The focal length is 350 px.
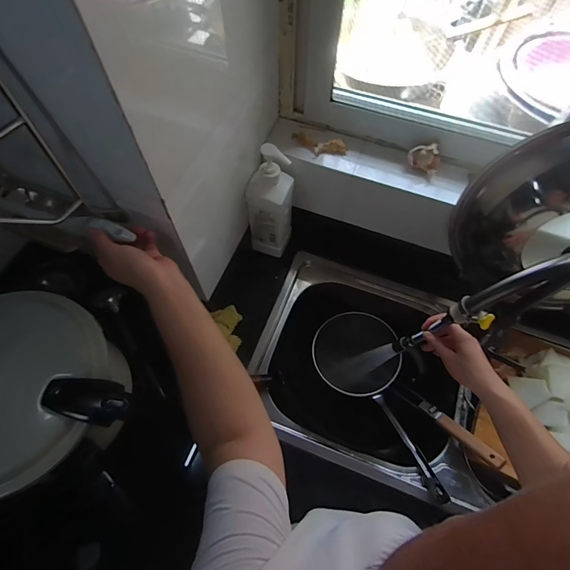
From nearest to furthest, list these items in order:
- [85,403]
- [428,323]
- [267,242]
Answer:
[85,403], [428,323], [267,242]

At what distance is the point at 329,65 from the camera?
1.967 ft

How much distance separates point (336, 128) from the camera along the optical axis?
0.697m

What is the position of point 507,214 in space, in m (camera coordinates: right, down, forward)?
(0.403, -0.127, 0.624)

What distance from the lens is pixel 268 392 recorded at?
0.713 meters

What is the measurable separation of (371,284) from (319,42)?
49.7 cm

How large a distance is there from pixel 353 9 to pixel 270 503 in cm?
108.7

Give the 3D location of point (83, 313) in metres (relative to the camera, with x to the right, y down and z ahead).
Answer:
(-0.292, 0.041, 0.499)

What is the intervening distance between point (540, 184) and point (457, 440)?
19.35 inches

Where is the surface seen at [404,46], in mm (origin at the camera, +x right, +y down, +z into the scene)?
(312, -624, 904)

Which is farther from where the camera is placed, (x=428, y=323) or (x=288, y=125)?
(x=288, y=125)

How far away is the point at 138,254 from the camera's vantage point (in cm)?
40.2

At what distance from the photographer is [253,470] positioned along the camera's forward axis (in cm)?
34.2

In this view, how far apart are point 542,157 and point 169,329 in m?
0.651

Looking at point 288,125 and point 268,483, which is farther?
point 288,125

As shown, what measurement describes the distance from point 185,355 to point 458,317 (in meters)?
0.373

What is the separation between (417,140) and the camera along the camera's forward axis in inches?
25.34

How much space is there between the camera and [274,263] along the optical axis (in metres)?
0.830

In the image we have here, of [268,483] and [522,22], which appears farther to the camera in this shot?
[522,22]

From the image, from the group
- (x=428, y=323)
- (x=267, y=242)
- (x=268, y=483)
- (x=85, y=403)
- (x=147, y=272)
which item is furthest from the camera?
(x=267, y=242)

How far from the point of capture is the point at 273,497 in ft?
1.064

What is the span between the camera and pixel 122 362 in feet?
1.955

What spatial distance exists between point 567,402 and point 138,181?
32.64 inches
